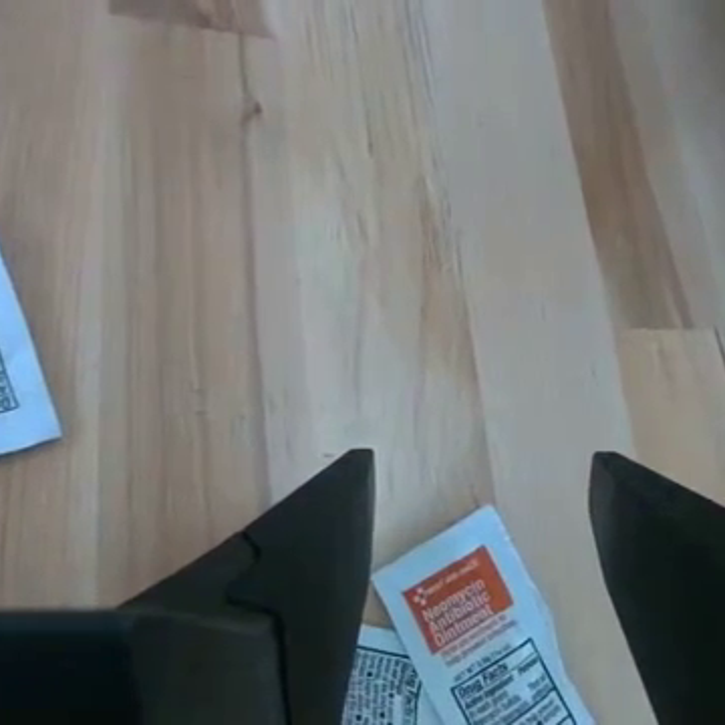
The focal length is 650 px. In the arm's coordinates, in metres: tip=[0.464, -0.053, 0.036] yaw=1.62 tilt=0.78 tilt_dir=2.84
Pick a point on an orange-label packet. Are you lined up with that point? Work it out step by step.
Orange-label packet: at (458, 593)
Where the gripper would land if lowered vertically: (403, 510)
Offset right in the picture ≈ 0.012 m
Offset up in the picture ≈ -0.018 m
Picture right, in the arm's axes = (cos(yaw), sin(yaw)) = (cos(1.62), sin(1.62)) = (-0.049, 0.999)
Picture up, in the arm's axes = (-sin(yaw), cos(yaw)) = (-0.999, -0.049)
Move = offset right * picture right + offset up * picture up = 0.012 * (-0.049, 0.999) + (-0.018) * (-0.999, -0.049) = (0.017, 0.013) m
Goal = tip + move = (0.464, -0.053) + (0.017, 0.013) = (0.481, -0.040) m
Distance to move = sqrt(0.017^2 + 0.013^2) = 0.021 m
Lined up (within 0.02 m)? 0.021 >= 0.02, so no
